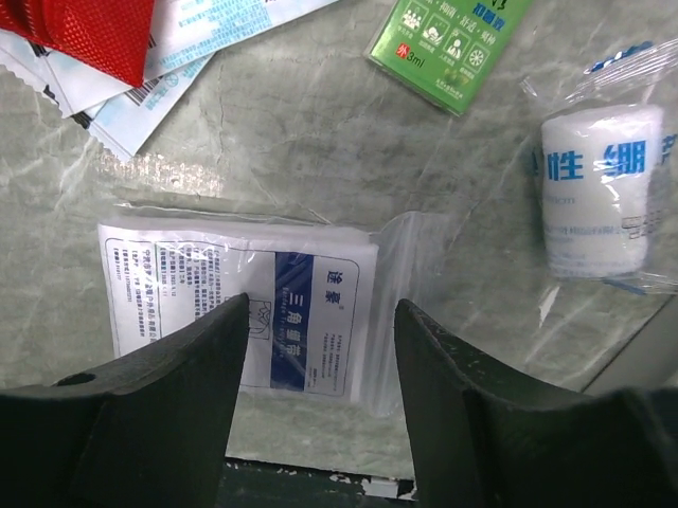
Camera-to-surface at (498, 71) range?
141 mm
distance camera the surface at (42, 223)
152 mm
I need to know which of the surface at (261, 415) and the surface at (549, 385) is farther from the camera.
The surface at (261, 415)
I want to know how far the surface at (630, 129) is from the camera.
120 mm
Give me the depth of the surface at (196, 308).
144 mm
